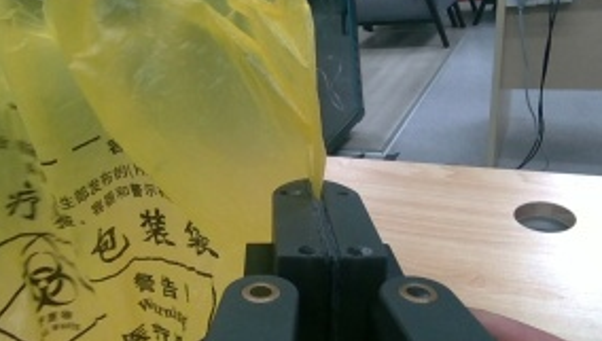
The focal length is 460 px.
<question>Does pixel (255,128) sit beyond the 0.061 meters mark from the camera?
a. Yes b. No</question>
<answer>a</answer>
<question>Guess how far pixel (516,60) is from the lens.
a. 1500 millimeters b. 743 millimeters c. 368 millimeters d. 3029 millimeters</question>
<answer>a</answer>
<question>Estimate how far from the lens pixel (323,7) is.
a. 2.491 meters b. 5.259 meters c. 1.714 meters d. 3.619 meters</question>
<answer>c</answer>
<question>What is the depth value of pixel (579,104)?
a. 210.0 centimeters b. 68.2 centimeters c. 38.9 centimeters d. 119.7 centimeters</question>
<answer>a</answer>
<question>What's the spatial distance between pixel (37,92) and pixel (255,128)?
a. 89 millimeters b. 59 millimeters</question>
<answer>a</answer>
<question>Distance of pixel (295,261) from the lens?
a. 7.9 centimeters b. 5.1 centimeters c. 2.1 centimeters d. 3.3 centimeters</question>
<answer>a</answer>
